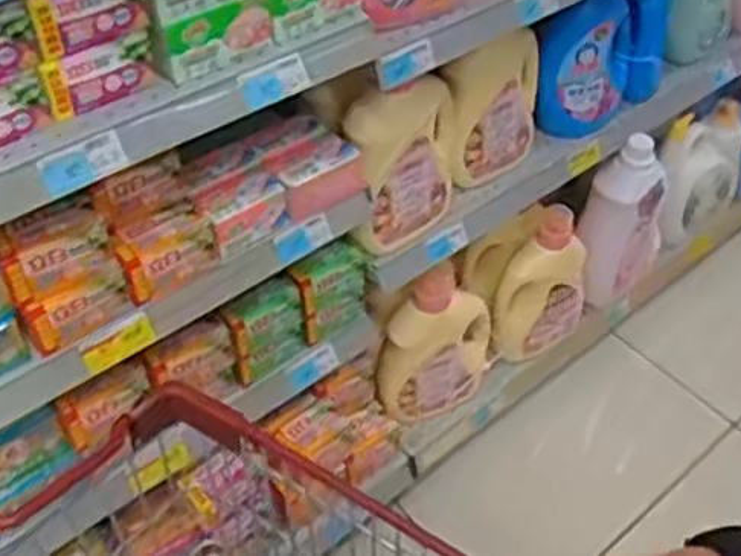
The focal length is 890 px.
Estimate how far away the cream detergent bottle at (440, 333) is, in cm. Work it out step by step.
Endpoints: (435, 267), (435, 415)
Actual size ≈ 23.0 cm
Size in pixels = 415 - 267 = 148 px
Distance from the camera = focal length × actual size / size in pixels = 890 × 23.0 / 148 = 138.3 cm
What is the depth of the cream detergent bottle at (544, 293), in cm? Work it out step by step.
Endpoints: (555, 205), (530, 359)
Actual size ≈ 25.6 cm
Size in pixels = √((555 - 530)² + (359 - 205)²) = 156 px
Distance from the camera = focal length × actual size / size in pixels = 890 × 25.6 / 156 = 146.1 cm
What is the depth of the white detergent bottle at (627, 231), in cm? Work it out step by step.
Endpoints: (631, 134), (613, 302)
Actual size ≈ 29.0 cm
Size in pixels = √((631 - 613)² + (302 - 134)²) = 169 px
Distance from the camera = focal length × actual size / size in pixels = 890 × 29.0 / 169 = 152.7 cm
